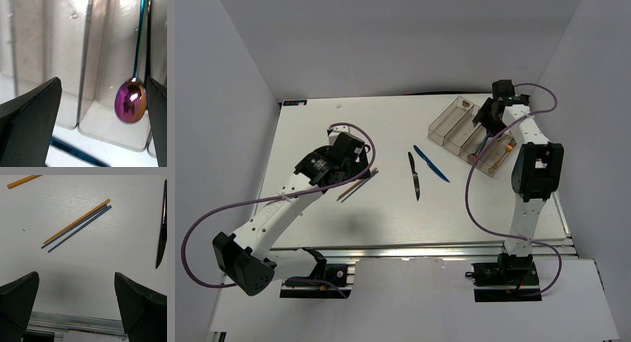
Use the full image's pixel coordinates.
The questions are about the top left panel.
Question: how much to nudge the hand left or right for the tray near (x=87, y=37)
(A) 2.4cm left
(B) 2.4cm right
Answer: (A) 2.4cm left

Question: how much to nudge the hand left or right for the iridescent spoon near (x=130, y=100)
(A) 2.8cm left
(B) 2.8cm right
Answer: (B) 2.8cm right

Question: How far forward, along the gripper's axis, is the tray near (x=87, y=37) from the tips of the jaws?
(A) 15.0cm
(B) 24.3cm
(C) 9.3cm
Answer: (C) 9.3cm

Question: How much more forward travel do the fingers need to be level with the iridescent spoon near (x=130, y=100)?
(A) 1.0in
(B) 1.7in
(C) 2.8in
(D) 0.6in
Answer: (A) 1.0in

